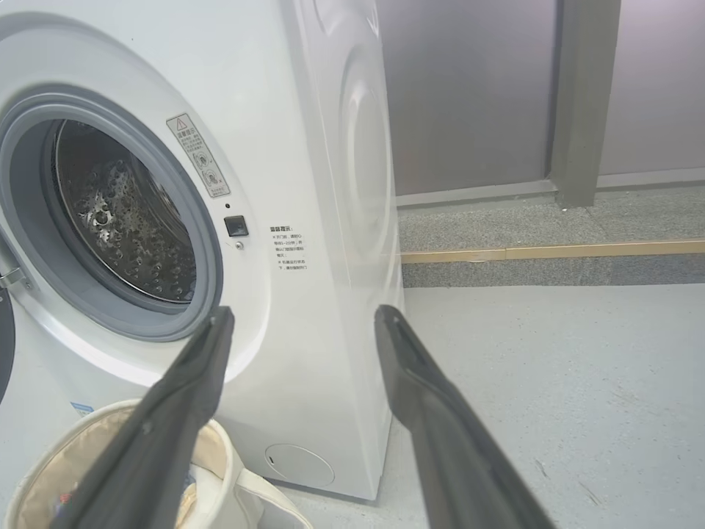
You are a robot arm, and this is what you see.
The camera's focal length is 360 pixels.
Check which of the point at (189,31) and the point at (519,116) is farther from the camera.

point at (519,116)

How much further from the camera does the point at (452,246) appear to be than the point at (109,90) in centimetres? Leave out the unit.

70.5

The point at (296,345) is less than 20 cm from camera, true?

No

